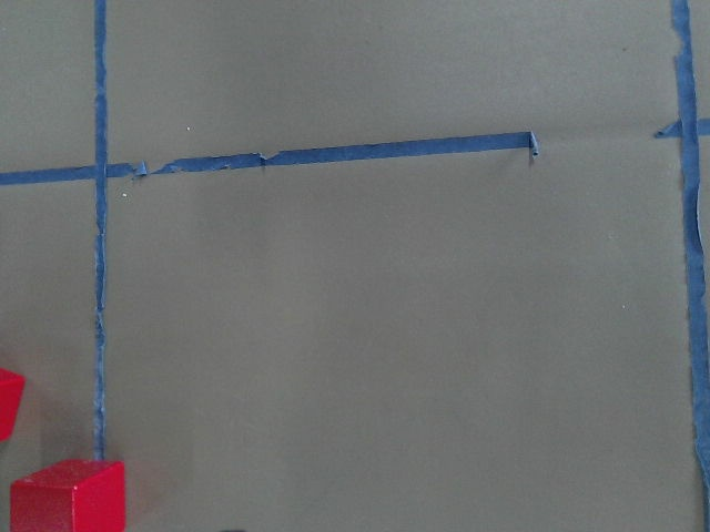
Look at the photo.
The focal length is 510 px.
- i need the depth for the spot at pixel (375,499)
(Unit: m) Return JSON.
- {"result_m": 0.33}
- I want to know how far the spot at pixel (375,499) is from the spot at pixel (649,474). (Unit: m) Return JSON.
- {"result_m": 0.17}
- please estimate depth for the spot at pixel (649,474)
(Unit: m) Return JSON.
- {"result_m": 0.30}
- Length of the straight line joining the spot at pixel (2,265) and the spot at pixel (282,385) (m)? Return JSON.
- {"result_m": 0.24}
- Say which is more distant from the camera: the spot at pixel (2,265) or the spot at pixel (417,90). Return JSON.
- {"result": "spot at pixel (2,265)"}
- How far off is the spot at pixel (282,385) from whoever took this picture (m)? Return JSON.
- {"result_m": 0.35}
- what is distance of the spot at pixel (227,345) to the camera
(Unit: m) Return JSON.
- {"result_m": 0.36}
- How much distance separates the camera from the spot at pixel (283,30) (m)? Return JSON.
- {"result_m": 0.36}
